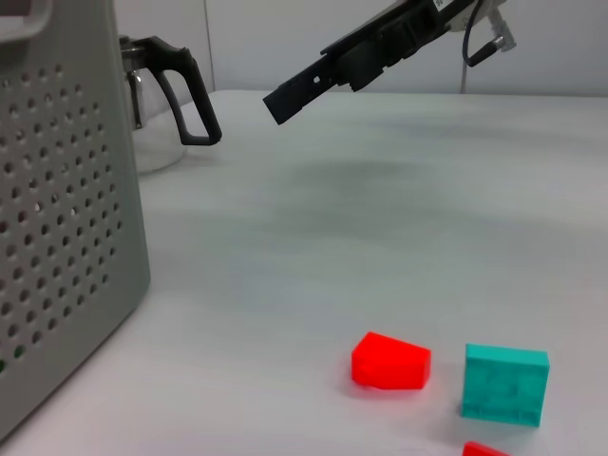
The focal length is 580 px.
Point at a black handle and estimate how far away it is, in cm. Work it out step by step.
Location: (163, 57)
Edge pixels: (158, 38), (209, 144)
Span in the image = √((209 - 158)² + (144 - 38)²) = 118 px
True span ≈ 10.6 cm
Depth = focal length × true span / span in the image = 580 × 10.6 / 118 = 52.1 cm
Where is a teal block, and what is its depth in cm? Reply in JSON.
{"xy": [505, 379], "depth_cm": 23.7}
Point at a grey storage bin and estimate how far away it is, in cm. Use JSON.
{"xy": [74, 275], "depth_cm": 26.7}
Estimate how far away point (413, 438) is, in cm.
23.9
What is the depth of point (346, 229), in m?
0.43
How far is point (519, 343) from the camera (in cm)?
29.4
